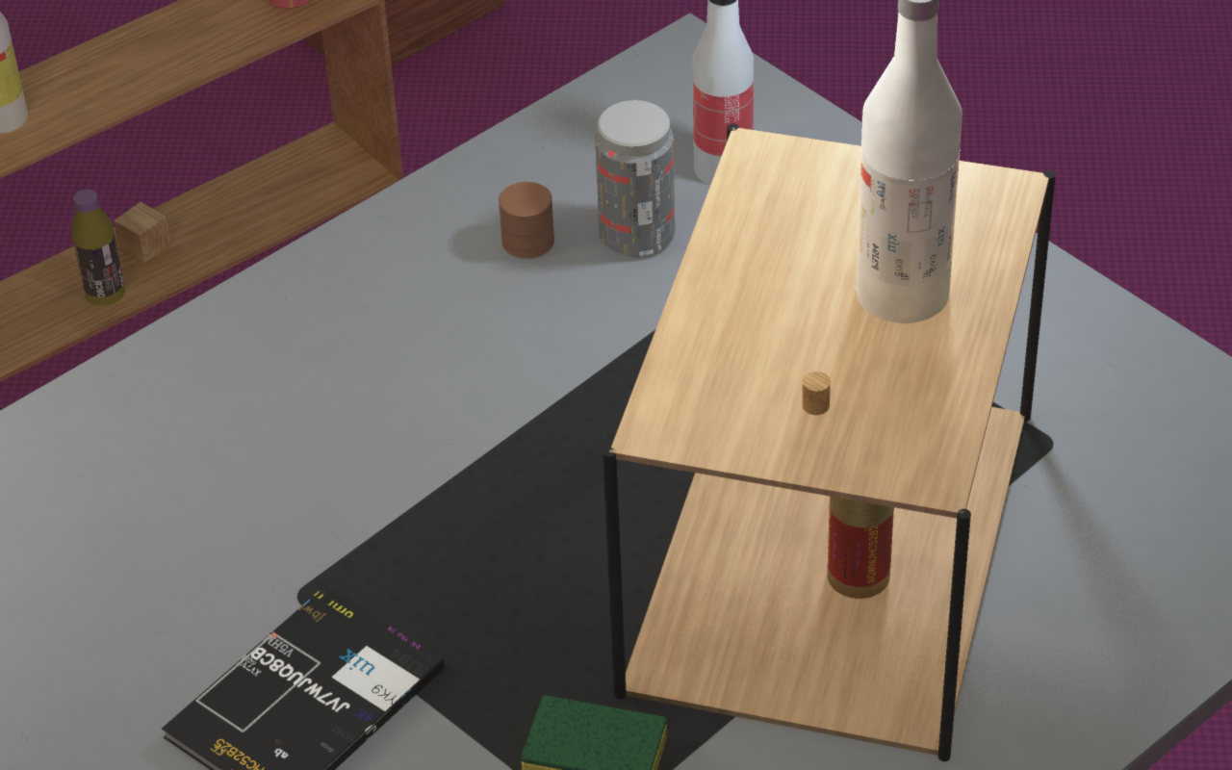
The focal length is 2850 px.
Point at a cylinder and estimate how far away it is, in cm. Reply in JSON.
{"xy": [815, 393], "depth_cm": 219.8}
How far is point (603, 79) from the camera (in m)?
2.995
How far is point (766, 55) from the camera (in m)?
4.528
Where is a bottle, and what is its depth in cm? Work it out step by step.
Pixel: (859, 547)
Edge pixels: (828, 546), (890, 550)
Apparent span = sqrt((890 - 828)^2 + (550 - 546)^2) = 62 px
Real span ≈ 5.3 cm
Distance from the camera = focal length * real span / apparent span = 2850 * 5.3 / 62 = 243.6 cm
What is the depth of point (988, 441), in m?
2.588
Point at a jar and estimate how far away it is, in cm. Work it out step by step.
Pixel: (635, 178)
Edge pixels: (633, 100), (636, 255)
Apparent span = sqrt((636 - 633)^2 + (255 - 100)^2) = 155 px
Real span ≈ 15.4 cm
Distance from the camera = focal length * real span / apparent span = 2850 * 15.4 / 155 = 283.2 cm
